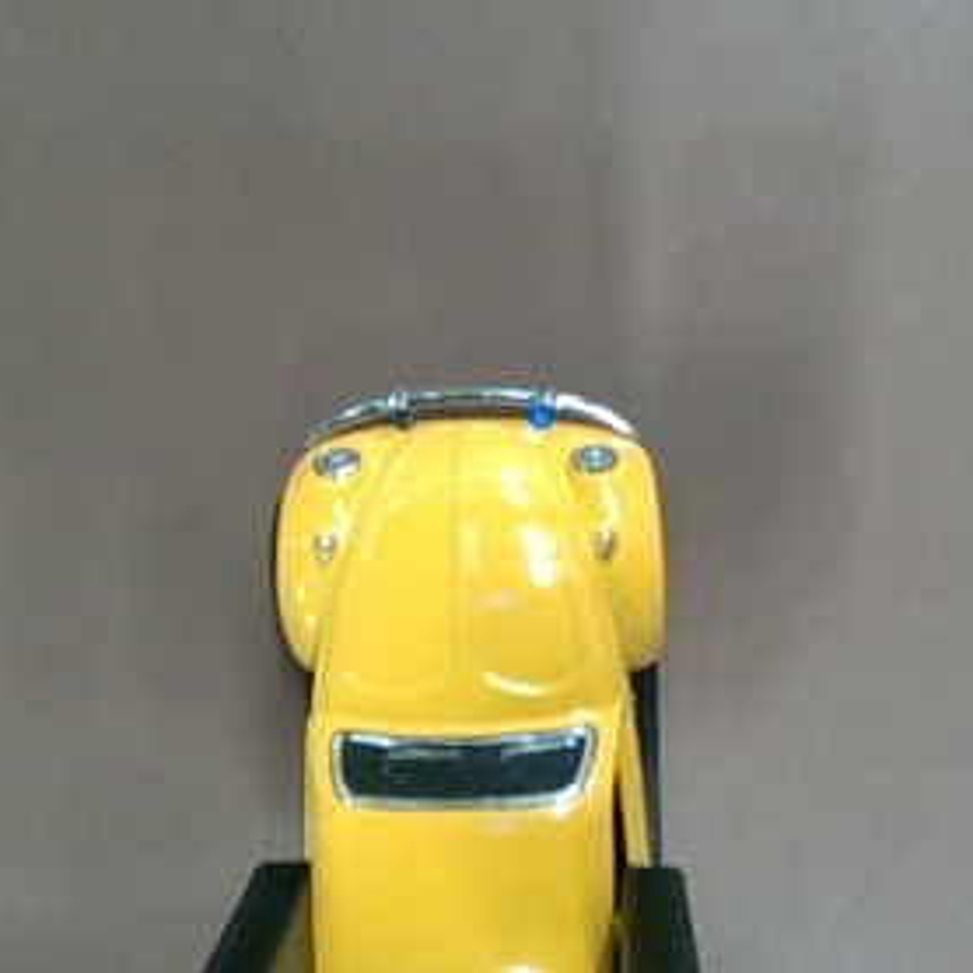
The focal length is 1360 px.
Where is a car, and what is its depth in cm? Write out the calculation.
Location: (474, 796)
Edge pixels: (306, 822), (656, 822)
Span in the image = 656 − 306 = 350 px
Real span ≈ 4.0 cm
Depth = focal length × real span ÷ span in the image = 1360 × 4.0 ÷ 350 = 15.5 cm
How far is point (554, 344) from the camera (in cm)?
17.8
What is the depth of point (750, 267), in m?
0.177
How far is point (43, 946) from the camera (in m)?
0.186
